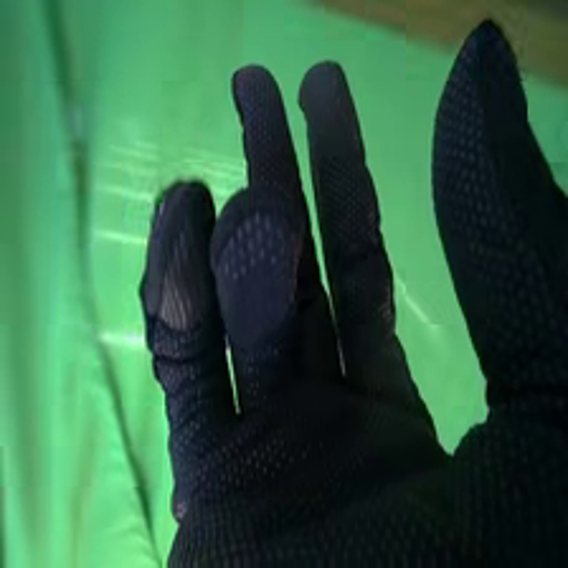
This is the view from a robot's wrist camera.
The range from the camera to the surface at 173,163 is 0.735 m.
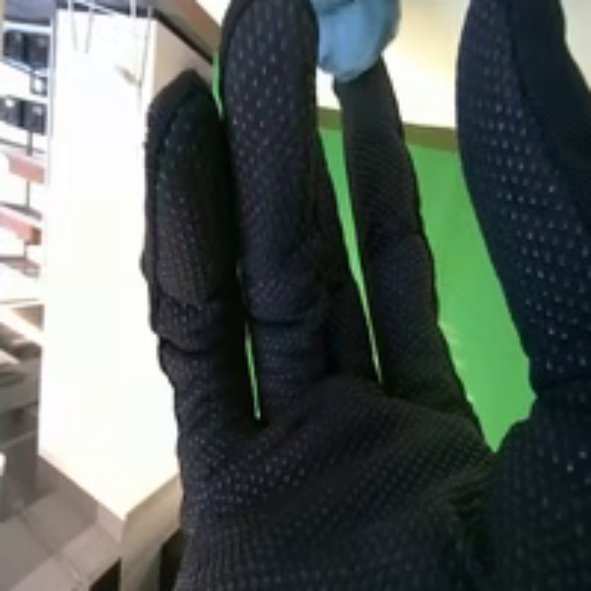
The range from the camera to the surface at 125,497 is 3.040 m.
